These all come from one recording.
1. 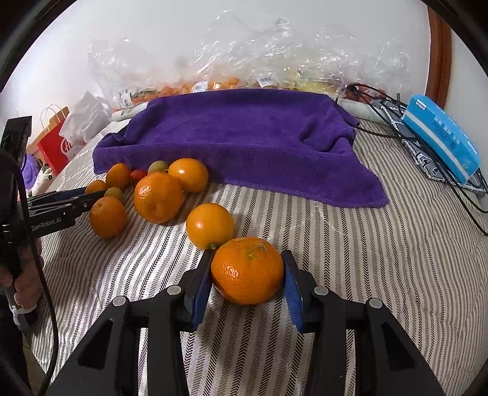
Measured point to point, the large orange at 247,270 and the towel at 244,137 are 0.182 m apart.
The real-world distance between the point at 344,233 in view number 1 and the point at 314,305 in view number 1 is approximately 0.083 m.
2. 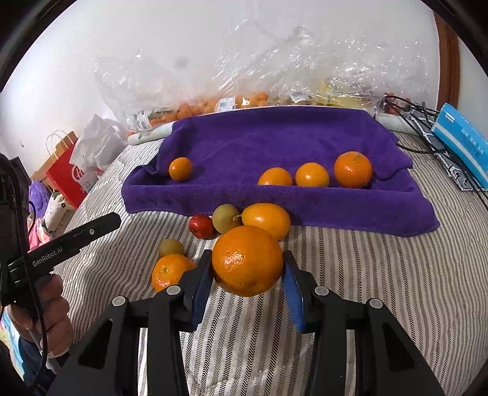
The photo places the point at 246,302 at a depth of 0.133 m.
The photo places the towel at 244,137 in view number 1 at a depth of 0.228 m.
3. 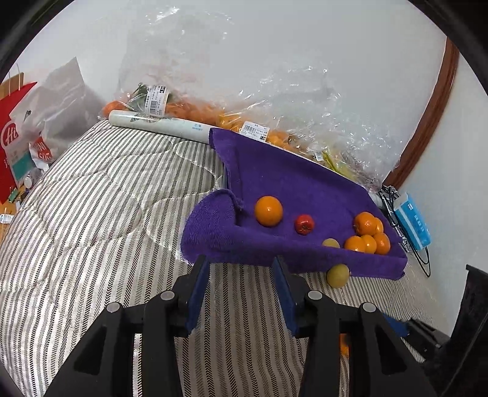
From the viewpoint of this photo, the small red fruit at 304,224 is 0.214 m away.
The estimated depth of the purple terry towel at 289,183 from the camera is 0.304 m.
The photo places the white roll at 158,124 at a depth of 0.273 m.
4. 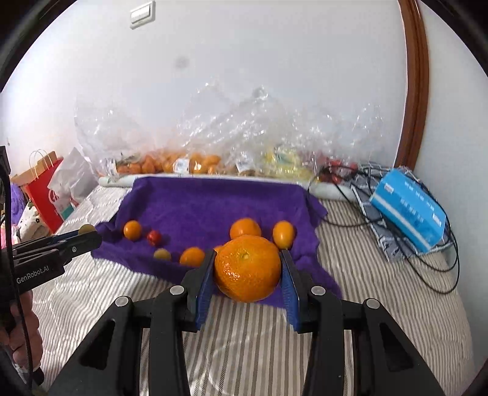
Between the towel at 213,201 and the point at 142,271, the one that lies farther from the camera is the towel at 213,201.
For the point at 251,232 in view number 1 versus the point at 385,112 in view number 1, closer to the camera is the point at 251,232 in view number 1.
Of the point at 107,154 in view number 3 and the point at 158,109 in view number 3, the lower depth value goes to the point at 107,154 in view number 3.
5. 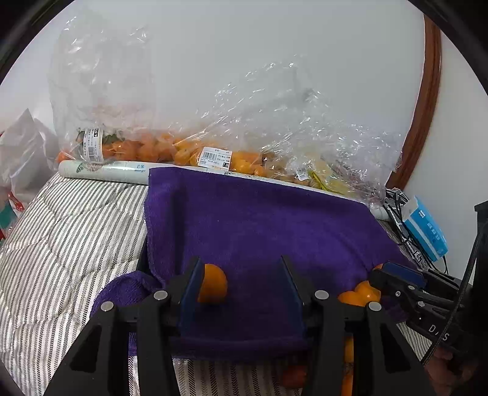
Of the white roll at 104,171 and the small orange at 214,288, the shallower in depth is the small orange.
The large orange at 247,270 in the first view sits 0.092 m from the camera.
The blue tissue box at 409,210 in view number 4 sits 0.226 m from the camera.
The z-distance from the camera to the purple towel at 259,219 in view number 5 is 0.241 m.
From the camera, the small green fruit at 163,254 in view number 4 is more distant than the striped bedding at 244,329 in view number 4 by 0.055 m.
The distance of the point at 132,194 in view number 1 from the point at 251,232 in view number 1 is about 0.148 m.
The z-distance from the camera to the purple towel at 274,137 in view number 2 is 0.277 m.
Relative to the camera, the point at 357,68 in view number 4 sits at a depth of 0.329 m.
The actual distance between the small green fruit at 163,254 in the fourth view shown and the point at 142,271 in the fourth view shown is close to 0.046 m.
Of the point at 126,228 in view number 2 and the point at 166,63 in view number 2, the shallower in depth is the point at 126,228 in view number 2.
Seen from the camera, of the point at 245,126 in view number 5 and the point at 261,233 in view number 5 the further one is the point at 245,126 in view number 5.
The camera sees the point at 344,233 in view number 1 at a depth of 0.133 m.
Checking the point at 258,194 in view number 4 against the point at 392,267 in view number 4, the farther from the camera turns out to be the point at 258,194 in view number 4.
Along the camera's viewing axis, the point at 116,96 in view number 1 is 0.354 m out.
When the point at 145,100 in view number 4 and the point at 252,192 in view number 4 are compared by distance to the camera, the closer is the point at 252,192 in view number 4.
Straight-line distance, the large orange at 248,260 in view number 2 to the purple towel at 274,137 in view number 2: 0.232 m.
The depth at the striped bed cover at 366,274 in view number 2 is 0.124 m.
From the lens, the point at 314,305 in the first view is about 0.068 m away.
